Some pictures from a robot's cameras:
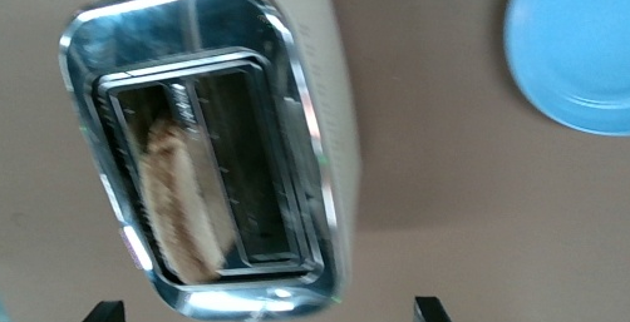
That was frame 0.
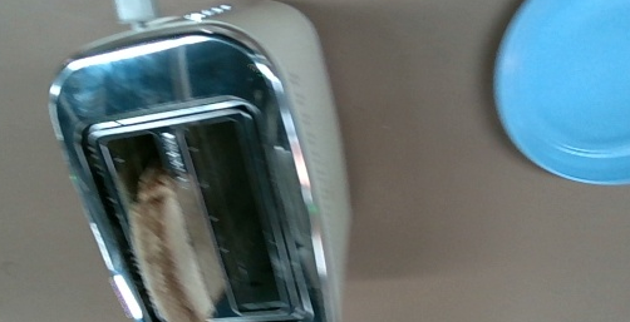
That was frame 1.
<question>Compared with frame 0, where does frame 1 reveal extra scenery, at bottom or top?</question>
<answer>top</answer>
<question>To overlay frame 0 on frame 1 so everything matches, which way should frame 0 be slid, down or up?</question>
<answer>down</answer>
